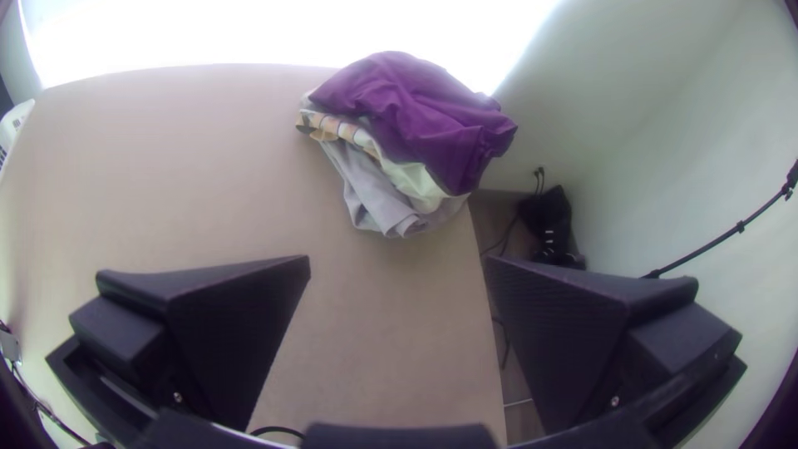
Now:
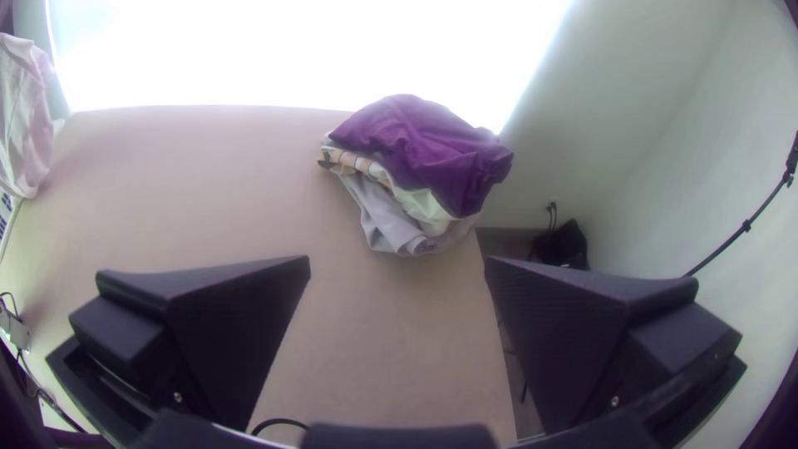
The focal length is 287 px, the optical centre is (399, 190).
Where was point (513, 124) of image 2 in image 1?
[509, 81]
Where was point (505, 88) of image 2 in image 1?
[502, 49]
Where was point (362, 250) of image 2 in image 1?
[345, 228]
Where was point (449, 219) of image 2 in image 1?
[443, 196]
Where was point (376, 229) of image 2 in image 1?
[361, 205]
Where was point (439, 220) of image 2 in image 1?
[432, 197]
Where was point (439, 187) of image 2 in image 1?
[434, 162]
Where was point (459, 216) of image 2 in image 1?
[454, 194]
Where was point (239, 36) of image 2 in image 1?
out of view
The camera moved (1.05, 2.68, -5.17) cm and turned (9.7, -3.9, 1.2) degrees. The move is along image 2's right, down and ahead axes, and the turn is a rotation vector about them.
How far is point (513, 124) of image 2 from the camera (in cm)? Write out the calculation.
Same point in image 1: (509, 81)
Lens distortion: too large to triangulate
Estimated depth ≈ 94.4 cm
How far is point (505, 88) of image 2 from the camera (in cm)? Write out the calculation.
Same point in image 1: (502, 49)
Lens distortion: too large to triangulate
Estimated depth ≈ 82.8 cm
